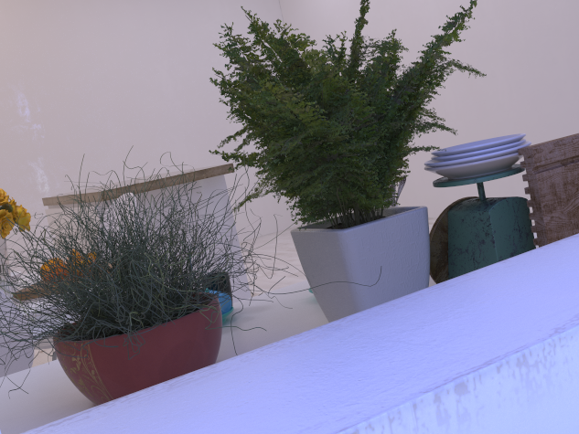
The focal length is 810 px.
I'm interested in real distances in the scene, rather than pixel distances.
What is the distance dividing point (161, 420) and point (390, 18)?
21.1ft

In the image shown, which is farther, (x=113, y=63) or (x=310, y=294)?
(x=113, y=63)

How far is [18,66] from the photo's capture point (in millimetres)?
6851

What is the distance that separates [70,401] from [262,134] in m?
0.49

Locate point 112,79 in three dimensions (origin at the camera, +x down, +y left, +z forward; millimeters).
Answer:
(-1194, 1519, 7215)

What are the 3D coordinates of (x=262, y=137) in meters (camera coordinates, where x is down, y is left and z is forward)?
(-0.12, 0.04, 1.22)

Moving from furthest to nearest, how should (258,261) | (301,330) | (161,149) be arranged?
(161,149) > (258,261) > (301,330)

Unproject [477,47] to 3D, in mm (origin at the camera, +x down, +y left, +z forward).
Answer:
(-1219, -1350, 5775)

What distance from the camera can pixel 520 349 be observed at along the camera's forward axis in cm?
42

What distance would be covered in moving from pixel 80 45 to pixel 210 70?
1.19 m

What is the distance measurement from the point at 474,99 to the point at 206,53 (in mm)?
2800

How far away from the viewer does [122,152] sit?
725 centimetres

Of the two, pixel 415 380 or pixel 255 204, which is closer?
pixel 415 380

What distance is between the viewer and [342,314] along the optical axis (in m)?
1.21

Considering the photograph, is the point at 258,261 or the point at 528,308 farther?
the point at 258,261

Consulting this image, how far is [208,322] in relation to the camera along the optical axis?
44.9 inches

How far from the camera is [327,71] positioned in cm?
107

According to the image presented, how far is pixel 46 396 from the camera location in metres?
1.28

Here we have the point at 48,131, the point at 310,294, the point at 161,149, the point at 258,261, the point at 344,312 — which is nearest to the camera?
the point at 344,312

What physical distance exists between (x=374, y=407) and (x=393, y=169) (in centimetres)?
81

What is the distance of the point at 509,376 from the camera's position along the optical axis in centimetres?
42

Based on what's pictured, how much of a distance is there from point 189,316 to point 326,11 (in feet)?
21.5

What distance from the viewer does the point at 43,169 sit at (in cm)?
693
